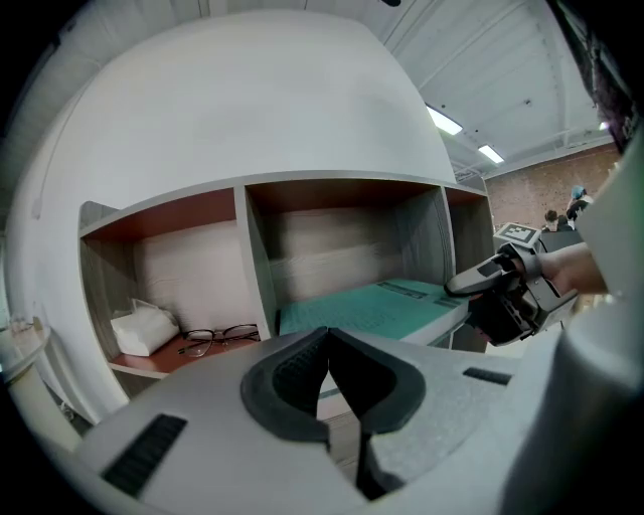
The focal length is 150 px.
Give the 3D distance separating the point at (206, 286) and the flat teal book near (371, 306). (Unit: mm) No need to be exact. Answer: 283
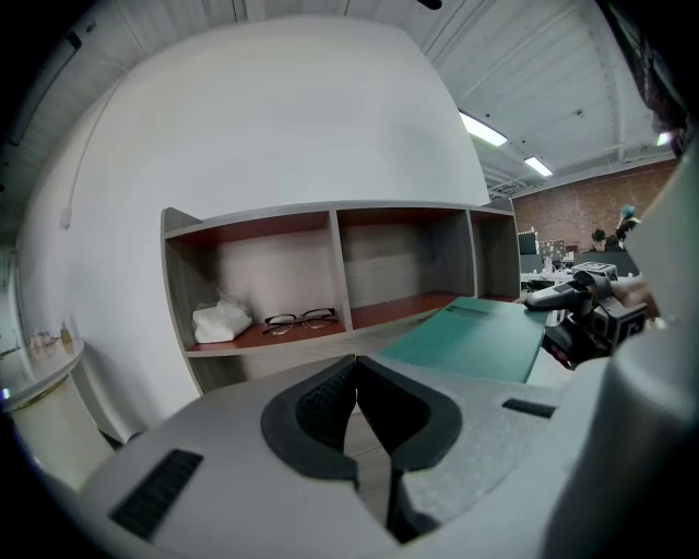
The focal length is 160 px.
Give the 3D distance separating the point at (338, 351) and the point at (350, 339). (Unit: mm) No need to be exact. Answer: 44
